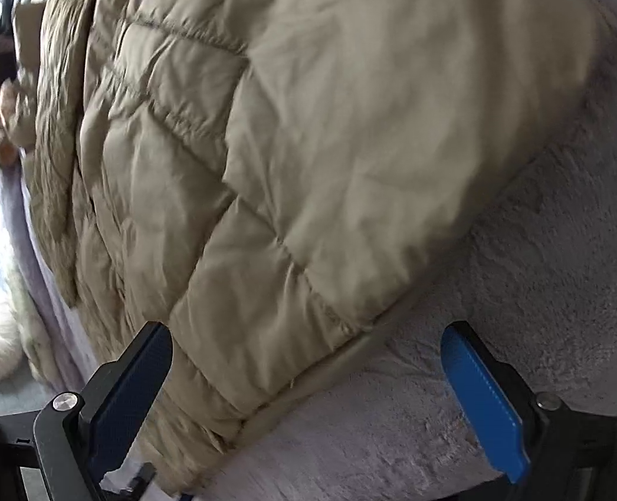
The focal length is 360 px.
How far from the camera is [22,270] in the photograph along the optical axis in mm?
769

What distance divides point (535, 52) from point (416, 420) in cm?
12.8

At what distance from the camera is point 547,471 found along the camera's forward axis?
4.8cm

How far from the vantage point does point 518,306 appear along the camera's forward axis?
0.095 metres

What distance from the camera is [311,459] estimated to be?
174mm

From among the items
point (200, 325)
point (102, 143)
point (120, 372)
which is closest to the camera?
point (120, 372)

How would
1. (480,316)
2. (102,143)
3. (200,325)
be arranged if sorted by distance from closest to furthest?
(480,316) → (200,325) → (102,143)

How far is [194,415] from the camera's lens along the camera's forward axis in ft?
0.616

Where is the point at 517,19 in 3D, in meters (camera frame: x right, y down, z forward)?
(0.047, -0.051, 0.060)

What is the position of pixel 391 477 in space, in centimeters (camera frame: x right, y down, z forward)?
(3.9, 10.7, 14.4)

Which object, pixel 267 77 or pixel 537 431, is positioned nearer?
pixel 537 431

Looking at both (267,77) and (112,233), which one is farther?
(112,233)

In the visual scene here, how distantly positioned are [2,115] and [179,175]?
901 millimetres

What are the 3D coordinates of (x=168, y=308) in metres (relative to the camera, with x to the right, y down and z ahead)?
(-0.068, 0.029, 0.170)

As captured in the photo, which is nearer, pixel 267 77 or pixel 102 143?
pixel 267 77

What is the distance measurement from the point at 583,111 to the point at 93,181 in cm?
28.3

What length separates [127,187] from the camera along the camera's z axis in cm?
17.8

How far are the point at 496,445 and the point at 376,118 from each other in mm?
86

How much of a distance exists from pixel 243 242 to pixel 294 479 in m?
0.157

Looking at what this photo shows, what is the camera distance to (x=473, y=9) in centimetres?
6.4

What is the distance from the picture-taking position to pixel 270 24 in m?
0.102

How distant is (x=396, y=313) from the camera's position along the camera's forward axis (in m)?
0.111
